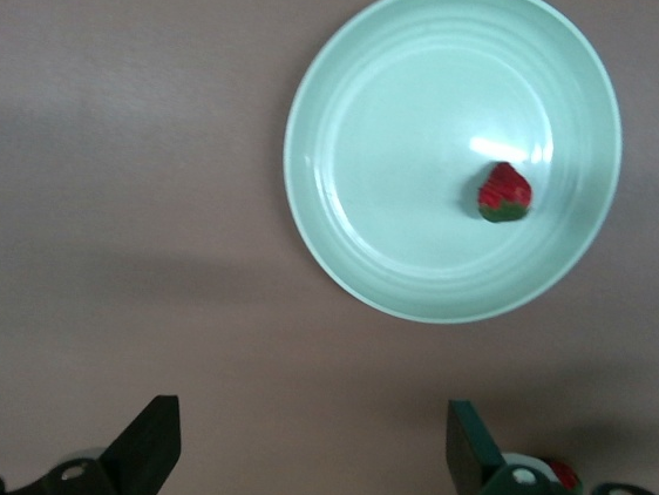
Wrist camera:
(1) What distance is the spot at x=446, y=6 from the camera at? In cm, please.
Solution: 25.4
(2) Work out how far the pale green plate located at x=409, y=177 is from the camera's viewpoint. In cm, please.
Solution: 28.8
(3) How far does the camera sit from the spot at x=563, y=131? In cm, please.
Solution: 27.5
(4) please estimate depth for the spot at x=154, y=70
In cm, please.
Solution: 28.2
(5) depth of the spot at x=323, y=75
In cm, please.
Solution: 25.9
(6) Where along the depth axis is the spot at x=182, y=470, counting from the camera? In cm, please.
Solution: 34.5
